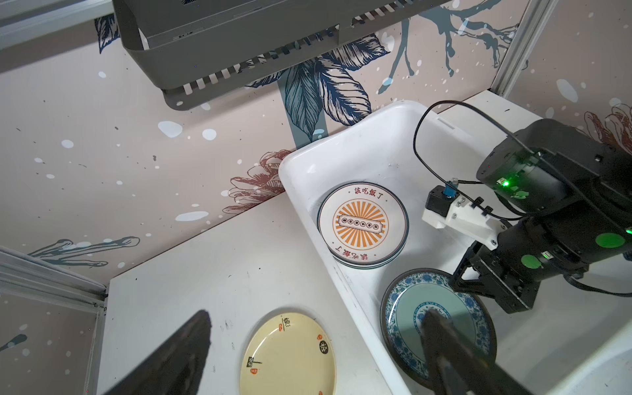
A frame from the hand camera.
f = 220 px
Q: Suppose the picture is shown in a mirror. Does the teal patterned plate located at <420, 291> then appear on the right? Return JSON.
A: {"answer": "no"}
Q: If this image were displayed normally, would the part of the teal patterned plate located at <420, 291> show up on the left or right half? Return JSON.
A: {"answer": "right"}
